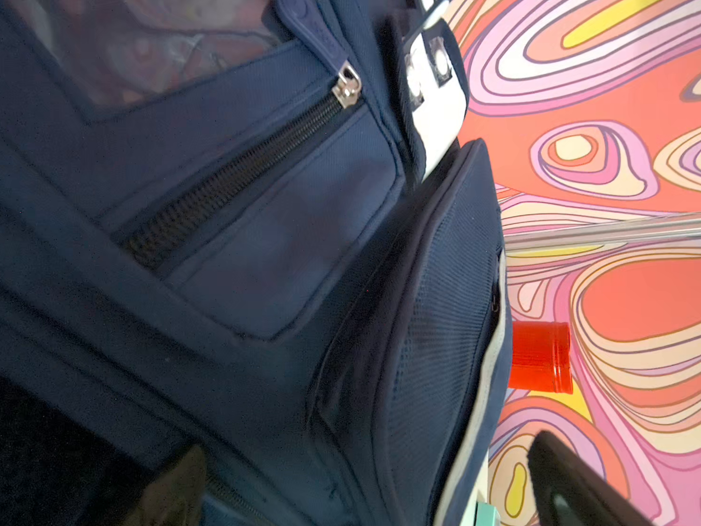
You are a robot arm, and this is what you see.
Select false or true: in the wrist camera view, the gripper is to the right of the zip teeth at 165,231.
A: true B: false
A: true
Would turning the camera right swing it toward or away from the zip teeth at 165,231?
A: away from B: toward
A: away from
